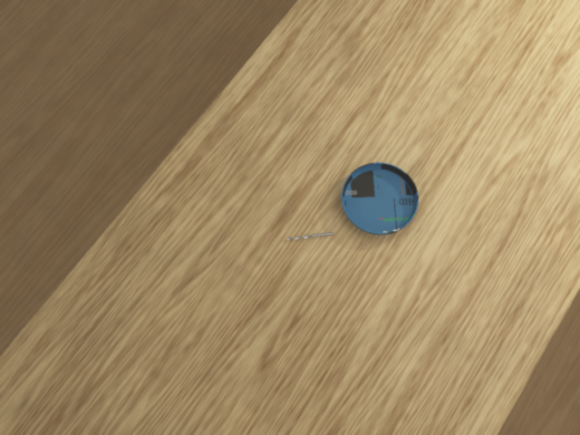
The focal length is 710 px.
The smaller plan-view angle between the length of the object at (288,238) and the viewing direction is 83°.
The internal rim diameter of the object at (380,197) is 9.5 cm.
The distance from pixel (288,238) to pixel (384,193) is 13.8 cm.
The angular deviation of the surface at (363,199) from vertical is 90°.
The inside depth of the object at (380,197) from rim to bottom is 1.2 cm.
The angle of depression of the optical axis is 69°.
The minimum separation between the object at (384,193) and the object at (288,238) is 2.5 cm.
